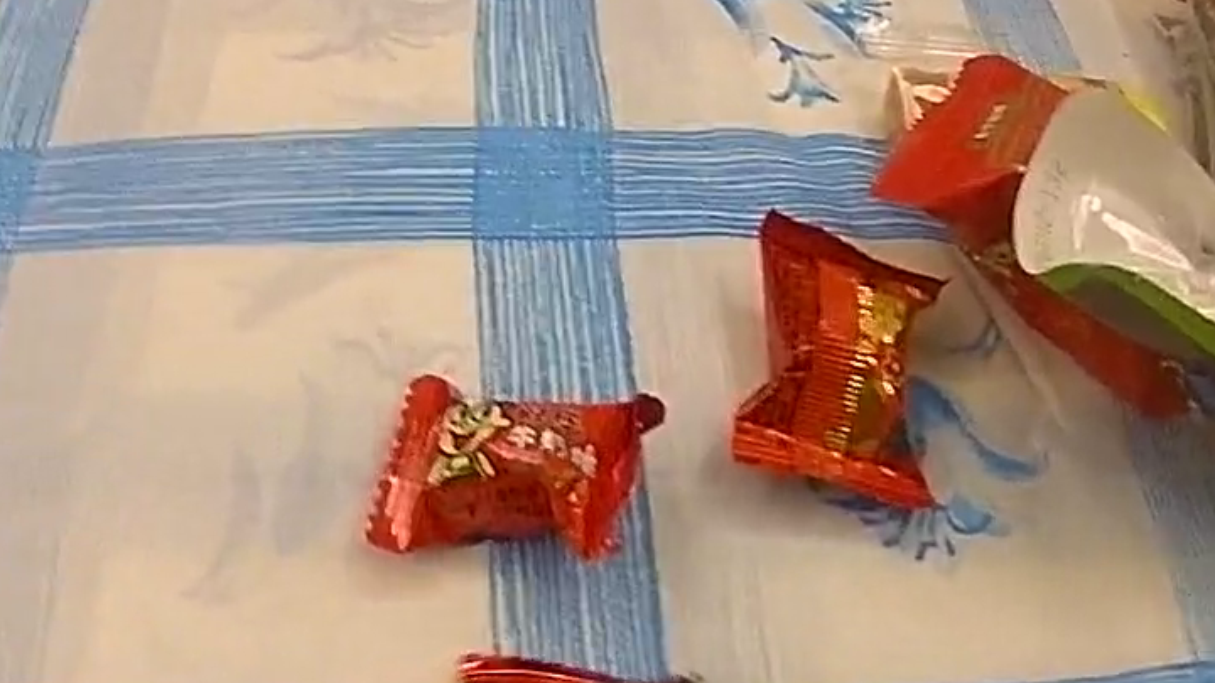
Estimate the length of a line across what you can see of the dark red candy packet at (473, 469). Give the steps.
Actual span ≈ 3.8 cm
Opposite edges: (388, 461), (633, 484)
Span in pixels = √((633 - 388)² + (484 - 461)²) = 246 px
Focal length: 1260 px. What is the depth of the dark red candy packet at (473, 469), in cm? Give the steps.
Depth = focal length · actual span / span in pixels = 1260 · 3.8 / 246 = 19.5 cm
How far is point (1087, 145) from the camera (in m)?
0.200
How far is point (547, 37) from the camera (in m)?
0.259
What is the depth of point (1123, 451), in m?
0.219
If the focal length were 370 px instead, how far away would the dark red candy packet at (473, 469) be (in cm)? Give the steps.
Depth = focal length · actual span / span in pixels = 370 · 3.8 / 246 = 5.7 cm
